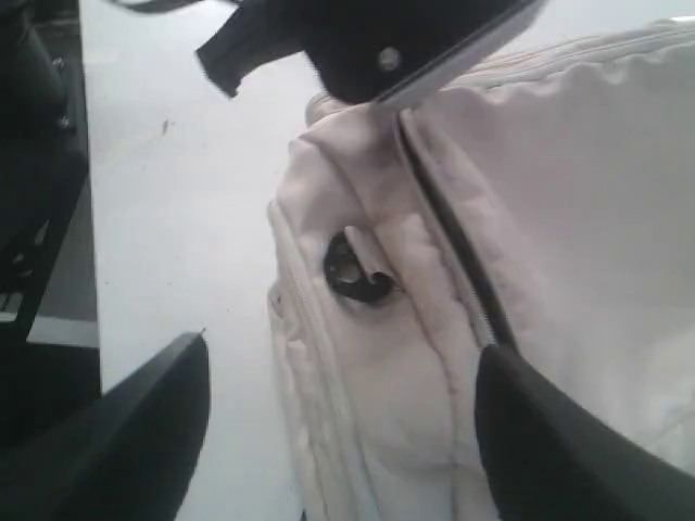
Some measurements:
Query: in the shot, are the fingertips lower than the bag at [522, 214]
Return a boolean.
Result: True
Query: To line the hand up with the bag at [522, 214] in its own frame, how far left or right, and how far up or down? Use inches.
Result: Right 4.3 in; down 1.1 in
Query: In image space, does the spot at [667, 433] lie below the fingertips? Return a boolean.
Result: True
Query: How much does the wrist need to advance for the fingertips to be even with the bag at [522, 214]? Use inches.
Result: ~8.2 in
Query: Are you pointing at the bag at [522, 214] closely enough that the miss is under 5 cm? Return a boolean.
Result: False
